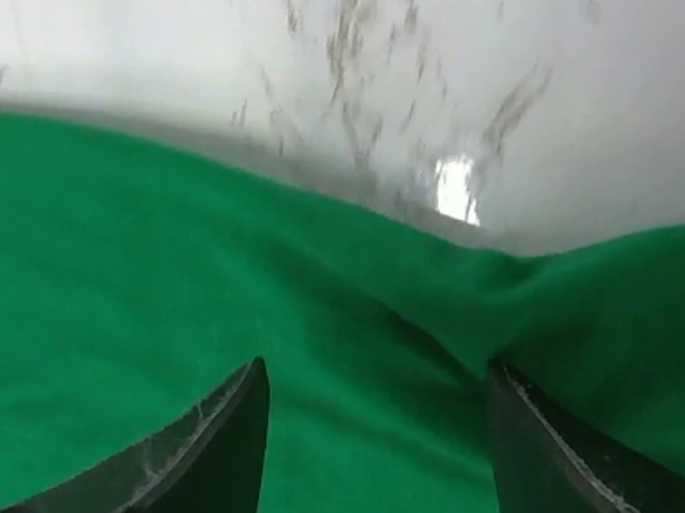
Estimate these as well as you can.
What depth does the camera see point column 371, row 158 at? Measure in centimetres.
About 15.3 cm.
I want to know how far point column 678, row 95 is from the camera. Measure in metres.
About 0.121 m.
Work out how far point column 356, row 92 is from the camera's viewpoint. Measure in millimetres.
About 151 mm.
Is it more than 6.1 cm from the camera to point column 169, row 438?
Yes.
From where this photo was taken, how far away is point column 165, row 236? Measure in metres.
About 0.184 m.
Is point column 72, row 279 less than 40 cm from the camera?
Yes.
